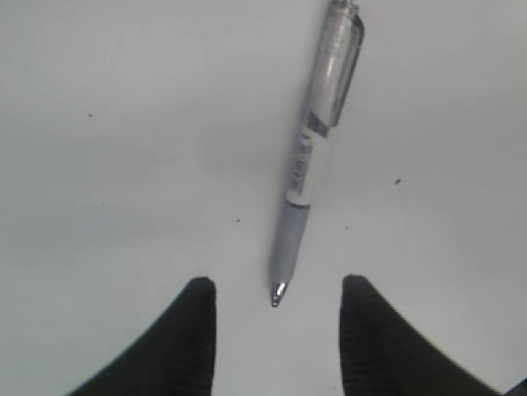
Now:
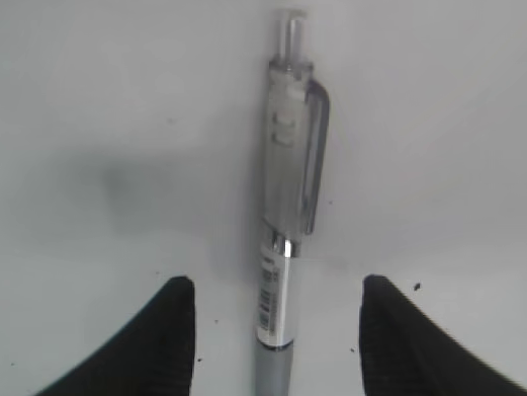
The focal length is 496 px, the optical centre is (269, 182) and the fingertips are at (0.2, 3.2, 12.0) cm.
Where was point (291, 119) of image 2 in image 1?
[341, 37]
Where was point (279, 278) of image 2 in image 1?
[312, 150]
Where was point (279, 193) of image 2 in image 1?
[321, 90]
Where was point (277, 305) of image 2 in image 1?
[307, 172]
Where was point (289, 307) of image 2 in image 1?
[315, 175]
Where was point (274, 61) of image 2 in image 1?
[335, 1]
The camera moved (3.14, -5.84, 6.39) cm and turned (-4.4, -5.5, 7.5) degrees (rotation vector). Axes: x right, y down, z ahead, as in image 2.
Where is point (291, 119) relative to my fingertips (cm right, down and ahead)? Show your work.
Same point in image 1: (341, 37)
Lens distortion: small
Corrected for the turn = (341, 37) rotated by (4.4, 5.5, -7.5) degrees = (370, -20)
Parallax in y = -20 − 119 = -139 px
Pixels from centre = -20 − 182 = -202 px
Depth = (focal length × move down − pixels from centre × move ahead) ÷ parallax = (496 × (-5.84) − (-202) × 6.39) ÷ (-139) = (-2896.64 − (-1290.78)) ÷ (-139) = -1605.86 ÷ (-139) = 11.6 cm
Right of the camera = (x − centre x) × depth ÷ focal length = (291 − 269) × 11.6 ÷ 496 = 0.5 cm
Down from the camera = (y − centre y) × depth ÷ focal length = (119 − 182) × 11.6 ÷ 496 = -1.5 cm
From the fingertips = (right, down, depth) − fingertips = (0.5, -1.5, 11.6) − (0.2, 3.2, 12.0) = (0.3, -4.7, -0.4) cm
Would the fingertips close on that exact spot? no
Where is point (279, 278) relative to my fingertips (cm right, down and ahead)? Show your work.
Same point in image 1: (312, 150)
Lens distortion: small
Corrected for the turn = (312, 150) rotated by (4.4, 5.5, -7.5) degrees = (354, 102)
Parallax in y = 102 − 278 = -176 px
Pixels from centre = 102 − 182 = -80 px
Depth = (focal length × move down − pixels from centre × move ahead) ÷ parallax = (496 × (-5.84) − (-80) × 6.39) ÷ (-176) = (-2896.64 − (-511.2)) ÷ (-176) = -2385.44 ÷ (-176) = 13.6 cm
Right of the camera = (x − centre x) × depth ÷ focal length = (279 − 269) × 13.6 ÷ 496 = 0.3 cm
Down from the camera = (y − centre y) × depth ÷ focal length = (278 − 182) × 13.6 ÷ 496 = 2.6 cm
From the fingertips = (right, down, depth) − fingertips = (0.3, 2.6, 13.6) − (0.2, 3.2, 12.0) = (0.1, -0.6, 1.6) cm
Would the fingertips close on that exact spot? no
